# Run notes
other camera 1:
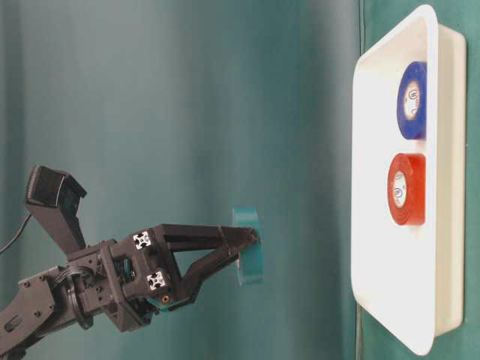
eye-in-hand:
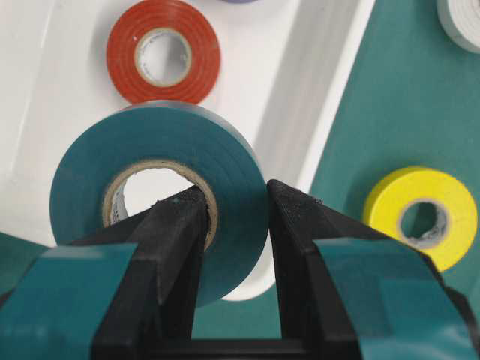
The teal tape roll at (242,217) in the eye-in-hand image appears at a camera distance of 0.149 meters.
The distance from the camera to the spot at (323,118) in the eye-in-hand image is 0.293 meters.
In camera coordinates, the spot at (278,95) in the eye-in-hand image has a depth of 0.331 meters.
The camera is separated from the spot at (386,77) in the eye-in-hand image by 0.330 meters.
